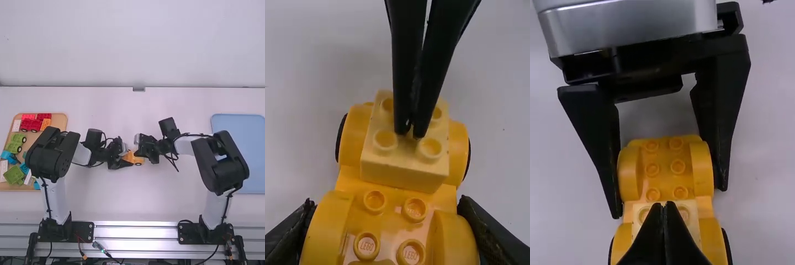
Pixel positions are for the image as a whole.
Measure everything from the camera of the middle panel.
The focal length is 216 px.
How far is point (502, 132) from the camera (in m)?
0.14
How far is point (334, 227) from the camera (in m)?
0.07
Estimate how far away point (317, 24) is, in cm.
20.0
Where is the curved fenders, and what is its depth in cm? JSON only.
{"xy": [328, 223], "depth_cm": 6.9}
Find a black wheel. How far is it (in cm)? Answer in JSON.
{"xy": [338, 144], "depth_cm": 10.2}
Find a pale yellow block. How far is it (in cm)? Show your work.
Position in the image: (404, 171)
Opposite edges: (366, 134), (448, 149)
Size in the image = sqrt((448 - 366)^2 + (149 - 134)^2) = 83 px
Actual size ≈ 3.2 cm
Depth = focal length * actual size / size in the image = 216 * 3.2 / 83 = 8.3 cm
